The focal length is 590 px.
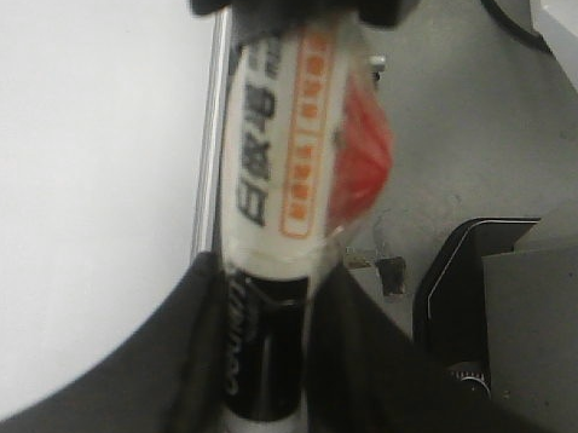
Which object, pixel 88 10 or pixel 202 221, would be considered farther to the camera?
pixel 202 221

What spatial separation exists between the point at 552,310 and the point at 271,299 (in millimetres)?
671

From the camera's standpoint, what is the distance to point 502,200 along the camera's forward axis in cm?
111.4

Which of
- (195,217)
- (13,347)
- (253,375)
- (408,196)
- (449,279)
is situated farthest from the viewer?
(408,196)

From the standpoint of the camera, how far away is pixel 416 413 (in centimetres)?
7.0

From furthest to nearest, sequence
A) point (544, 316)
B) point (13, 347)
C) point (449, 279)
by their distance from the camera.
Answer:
point (449, 279), point (544, 316), point (13, 347)

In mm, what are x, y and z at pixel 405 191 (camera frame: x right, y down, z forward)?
(222, -48, 1140)

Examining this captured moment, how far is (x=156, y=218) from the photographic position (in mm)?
404

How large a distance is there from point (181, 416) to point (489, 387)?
0.863m

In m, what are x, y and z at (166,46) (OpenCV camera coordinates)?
(-0.091, -0.125, 0.427)

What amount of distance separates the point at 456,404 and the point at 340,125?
0.039m

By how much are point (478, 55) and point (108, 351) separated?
1.049 m

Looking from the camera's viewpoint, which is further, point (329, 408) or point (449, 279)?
point (449, 279)

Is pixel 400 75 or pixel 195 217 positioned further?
pixel 400 75

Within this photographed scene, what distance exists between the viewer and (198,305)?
0.097 m

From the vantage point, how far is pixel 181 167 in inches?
16.80

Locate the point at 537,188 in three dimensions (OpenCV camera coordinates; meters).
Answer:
(0.456, -0.054, 1.111)

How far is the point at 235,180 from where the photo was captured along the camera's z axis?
0.089 m

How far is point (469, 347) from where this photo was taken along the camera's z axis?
90.2cm

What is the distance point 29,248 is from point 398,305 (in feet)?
2.741

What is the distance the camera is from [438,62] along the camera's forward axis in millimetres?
1203

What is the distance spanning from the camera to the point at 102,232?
0.371m

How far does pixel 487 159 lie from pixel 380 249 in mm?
270
